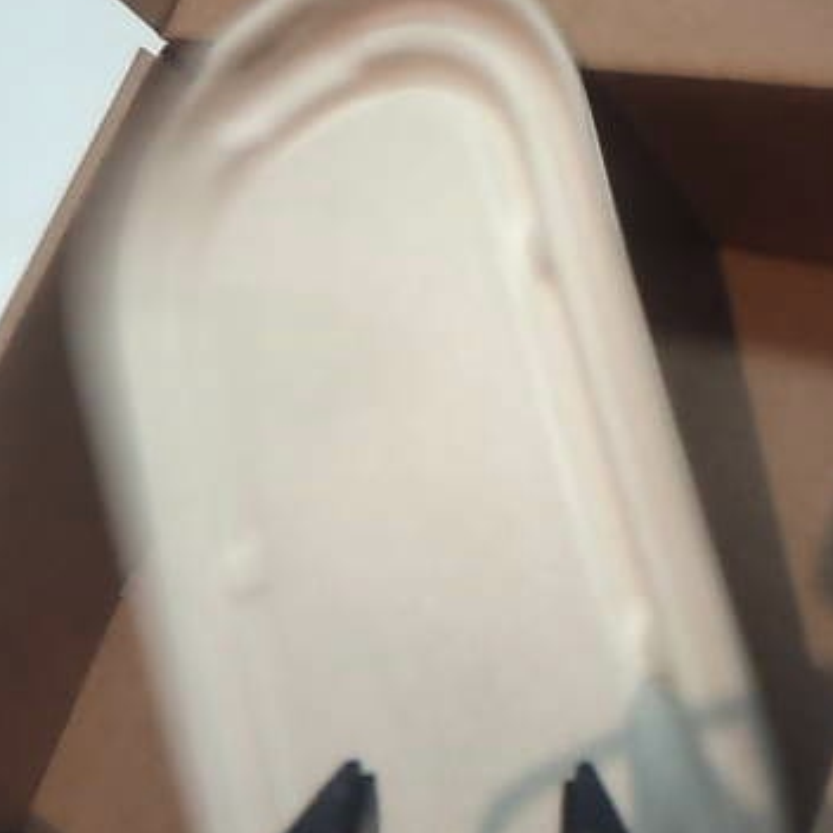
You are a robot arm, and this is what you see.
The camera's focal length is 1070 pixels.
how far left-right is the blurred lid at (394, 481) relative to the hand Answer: Roughly 2.6 centimeters left.
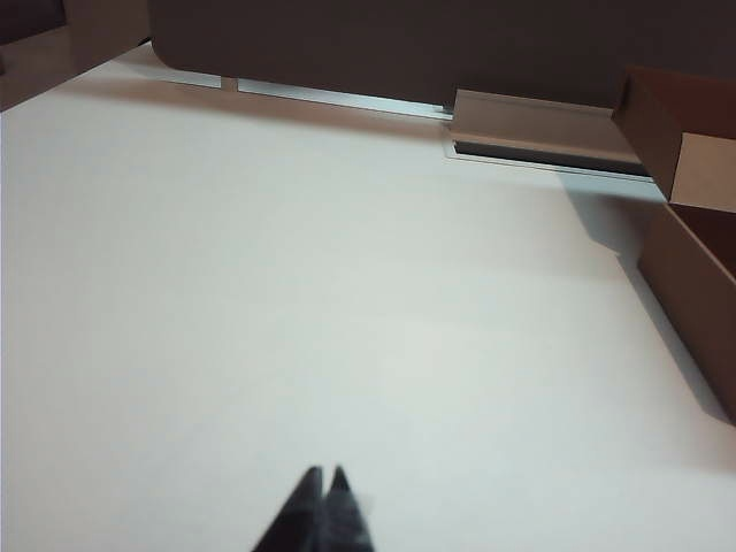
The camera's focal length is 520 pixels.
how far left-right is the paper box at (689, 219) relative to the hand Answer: Roughly 26.7 centimeters right.
